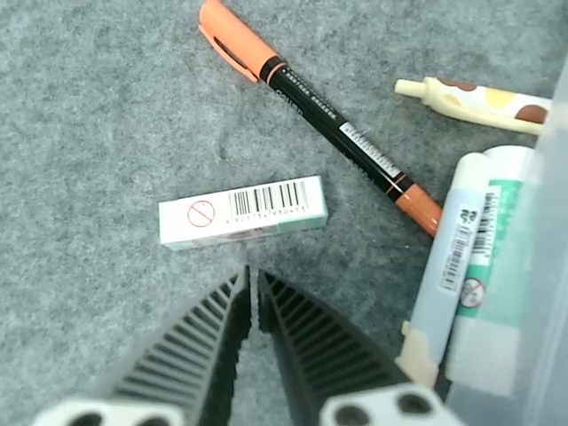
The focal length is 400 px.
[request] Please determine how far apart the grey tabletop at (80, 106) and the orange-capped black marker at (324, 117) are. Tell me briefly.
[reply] About 10.5 cm apart.
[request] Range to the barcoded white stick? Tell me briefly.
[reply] Approximately 13.1 cm.
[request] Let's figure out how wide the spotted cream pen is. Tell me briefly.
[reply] Probably around 1.2 cm.
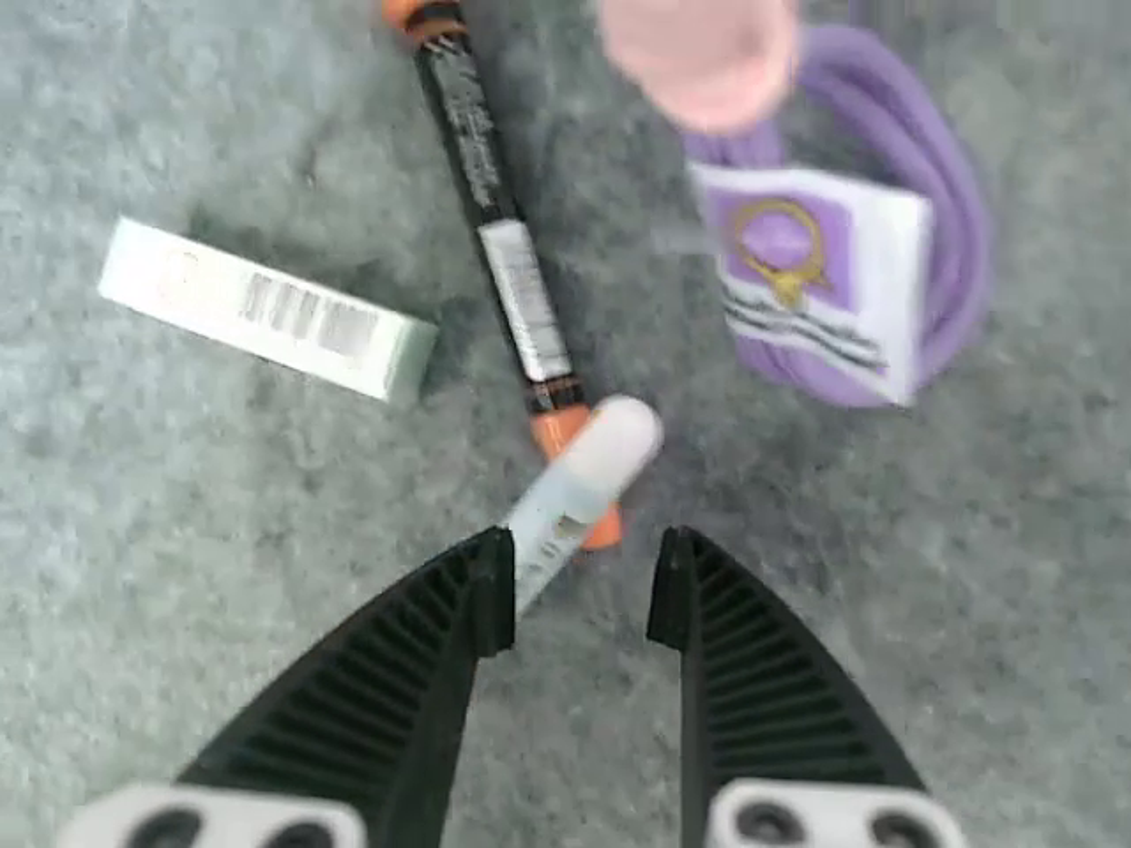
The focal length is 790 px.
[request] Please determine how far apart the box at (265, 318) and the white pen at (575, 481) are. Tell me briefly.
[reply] About 6.3 cm apart.
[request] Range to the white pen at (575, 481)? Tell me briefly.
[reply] Approximately 13.3 cm.
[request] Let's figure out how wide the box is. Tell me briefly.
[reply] Probably around 1.6 cm.
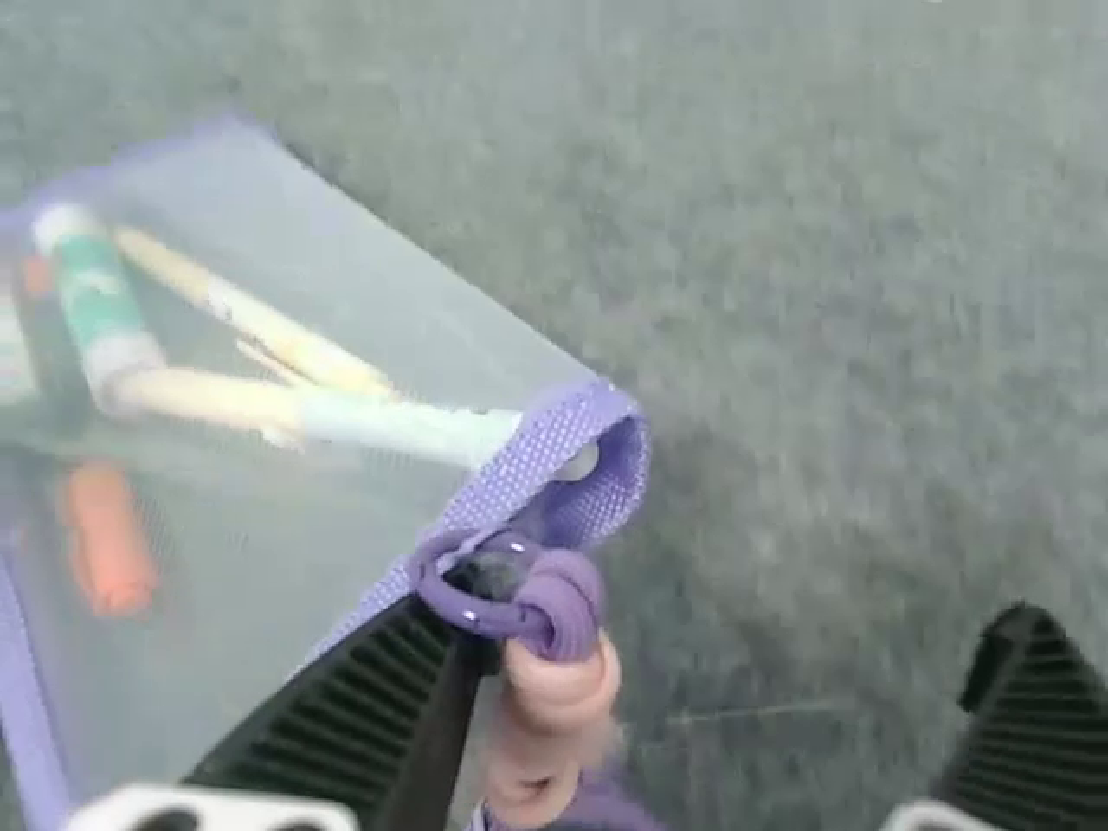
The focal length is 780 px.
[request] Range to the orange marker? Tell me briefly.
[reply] Approximately 18.1 cm.
